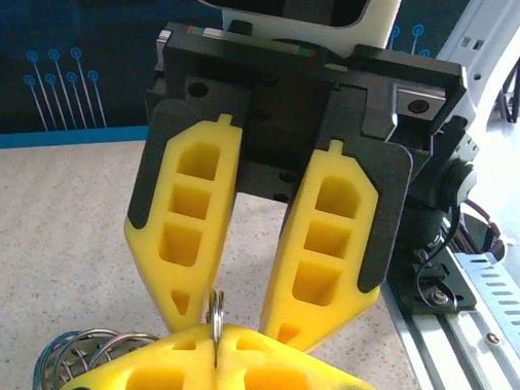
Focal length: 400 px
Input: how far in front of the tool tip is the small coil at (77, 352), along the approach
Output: Approx. 0.180 meters.
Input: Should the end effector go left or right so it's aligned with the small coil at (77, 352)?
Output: Left for the small coil at (77, 352).
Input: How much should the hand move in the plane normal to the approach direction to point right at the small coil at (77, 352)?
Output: Go 0.121 meters to the left and 0.204 meters down.
